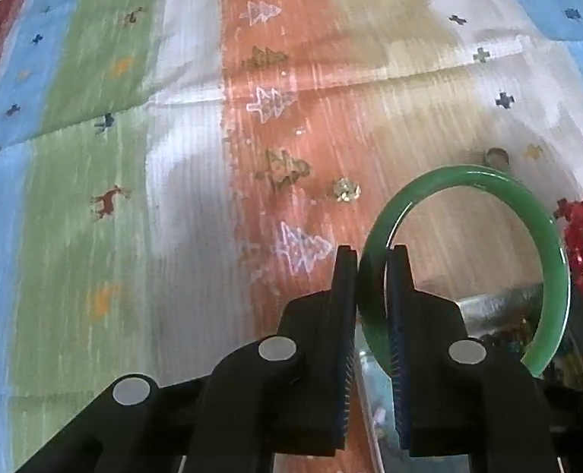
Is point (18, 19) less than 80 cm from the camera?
Yes.
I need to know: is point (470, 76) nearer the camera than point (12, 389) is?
No.
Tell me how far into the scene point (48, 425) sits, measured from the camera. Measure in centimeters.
26.3
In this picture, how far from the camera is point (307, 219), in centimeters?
32.0
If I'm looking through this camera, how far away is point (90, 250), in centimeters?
32.5
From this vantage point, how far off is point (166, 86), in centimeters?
39.3
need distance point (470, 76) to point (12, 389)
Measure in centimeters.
44.0
